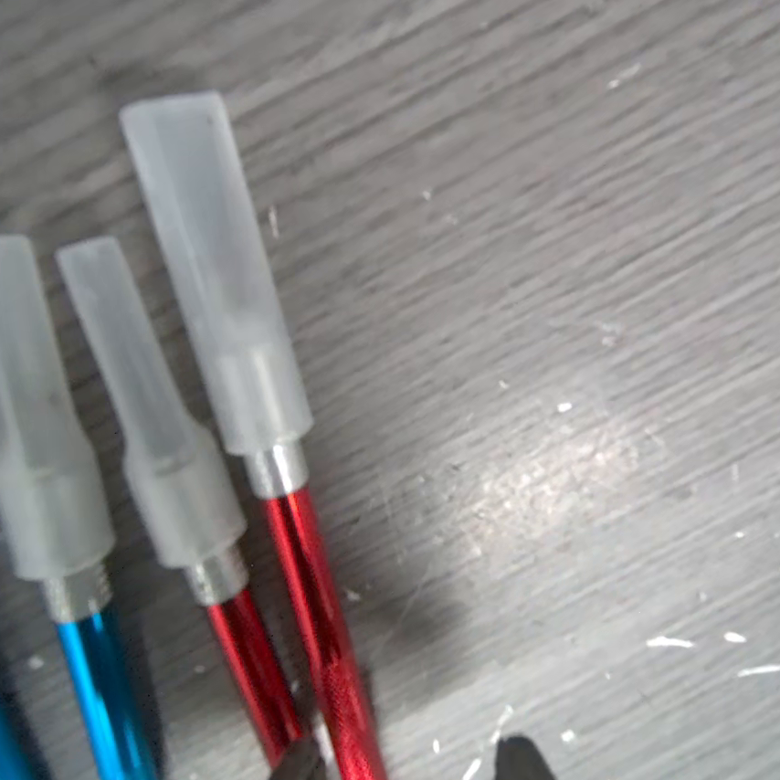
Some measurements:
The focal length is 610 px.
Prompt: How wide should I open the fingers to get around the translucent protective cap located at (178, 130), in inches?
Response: 0.5 in, roughly.

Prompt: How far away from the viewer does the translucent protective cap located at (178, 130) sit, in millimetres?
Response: It's about 77 mm away.

